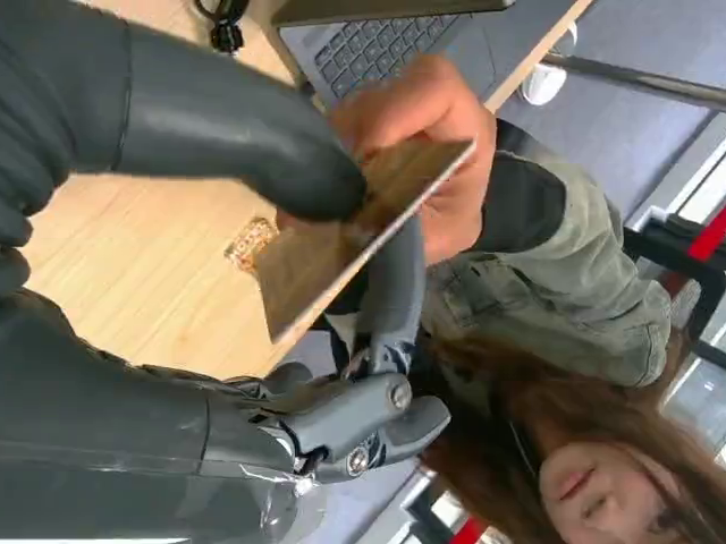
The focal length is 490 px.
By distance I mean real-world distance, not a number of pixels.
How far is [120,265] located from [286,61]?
0.227 metres

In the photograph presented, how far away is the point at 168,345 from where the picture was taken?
48.0 centimetres

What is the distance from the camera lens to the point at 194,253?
1.483 feet

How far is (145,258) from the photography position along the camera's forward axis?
420 mm

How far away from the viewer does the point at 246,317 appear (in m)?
0.538

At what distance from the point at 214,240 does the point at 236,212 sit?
0.111ft

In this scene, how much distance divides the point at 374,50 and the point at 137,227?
27.3 centimetres

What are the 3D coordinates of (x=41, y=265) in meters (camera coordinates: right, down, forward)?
(-0.245, -0.005, 0.361)

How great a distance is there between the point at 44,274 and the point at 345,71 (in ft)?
1.019

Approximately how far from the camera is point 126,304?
0.426 meters

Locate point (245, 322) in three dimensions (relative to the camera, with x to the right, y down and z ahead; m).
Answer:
(-0.132, 0.056, 0.541)

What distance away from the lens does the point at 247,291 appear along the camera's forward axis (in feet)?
1.708

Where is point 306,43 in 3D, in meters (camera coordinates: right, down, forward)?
(-0.048, -0.195, 0.416)

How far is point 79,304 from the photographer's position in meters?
0.396

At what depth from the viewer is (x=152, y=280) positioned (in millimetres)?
435

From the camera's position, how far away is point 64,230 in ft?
1.186
